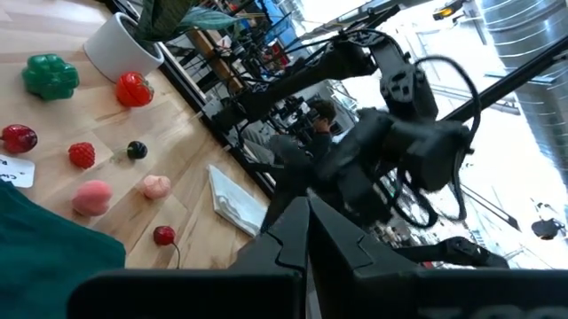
If you had to nudge the small red tomato near <135, 91> into the gripper's reach, which direction, left or right, in the camera frame would you nudge it?
Answer: right
If the red cherry near <19, 136> were pushed a little toward the left edge of the frame, would it get farther from the centre?
Answer: yes
Towing the red cherry near <19, 136> and the small red tomato near <135, 91> away from the lens together, is the small red tomato near <135, 91> the trailing one?
Answer: no
Which way, right or left, should the robot turn its wrist to bring the small red tomato near <135, 91> to the middle of the picture?
Answer: left
